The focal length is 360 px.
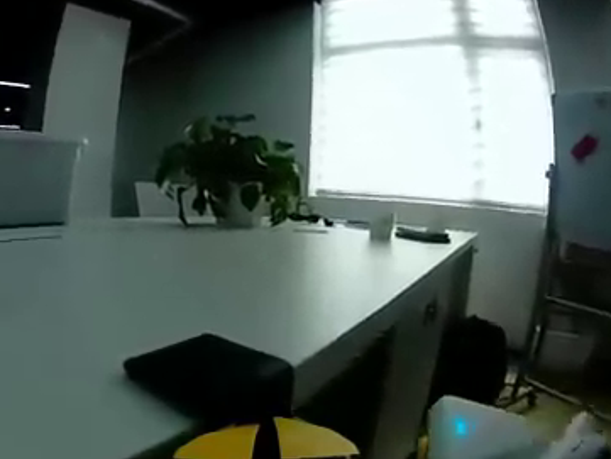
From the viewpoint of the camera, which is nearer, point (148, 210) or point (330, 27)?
point (148, 210)

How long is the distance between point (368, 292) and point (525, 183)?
2.184 meters

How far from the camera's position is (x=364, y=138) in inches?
102.59

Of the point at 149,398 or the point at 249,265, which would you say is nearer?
the point at 149,398

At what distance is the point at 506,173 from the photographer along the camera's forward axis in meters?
2.031

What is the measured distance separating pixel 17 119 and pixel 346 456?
5.267 m

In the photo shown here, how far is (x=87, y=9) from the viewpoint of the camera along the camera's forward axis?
259.7cm

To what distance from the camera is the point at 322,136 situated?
2811 mm

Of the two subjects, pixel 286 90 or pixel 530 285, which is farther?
pixel 286 90

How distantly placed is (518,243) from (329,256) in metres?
1.927

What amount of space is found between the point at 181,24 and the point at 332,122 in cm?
229.8

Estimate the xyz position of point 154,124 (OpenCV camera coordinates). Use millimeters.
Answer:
(-1760, -1268, 3813)

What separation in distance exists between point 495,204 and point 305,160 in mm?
1505

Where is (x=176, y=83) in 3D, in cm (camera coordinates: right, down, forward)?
(-143.7, -169.1, 363.8)

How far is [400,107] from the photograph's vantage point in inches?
96.10

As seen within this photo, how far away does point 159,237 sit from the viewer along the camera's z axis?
2.034 ft

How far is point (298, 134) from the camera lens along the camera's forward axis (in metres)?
2.876

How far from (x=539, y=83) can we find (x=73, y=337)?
2617mm

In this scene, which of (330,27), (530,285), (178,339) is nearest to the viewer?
(178,339)

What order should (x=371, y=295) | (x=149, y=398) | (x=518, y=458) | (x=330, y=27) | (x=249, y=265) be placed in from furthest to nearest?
(x=330, y=27) → (x=249, y=265) → (x=371, y=295) → (x=149, y=398) → (x=518, y=458)

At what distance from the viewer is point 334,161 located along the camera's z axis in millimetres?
2758

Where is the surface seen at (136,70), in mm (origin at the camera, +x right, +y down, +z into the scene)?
(-2208, -2172, 4021)

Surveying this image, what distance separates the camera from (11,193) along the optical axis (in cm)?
65.9
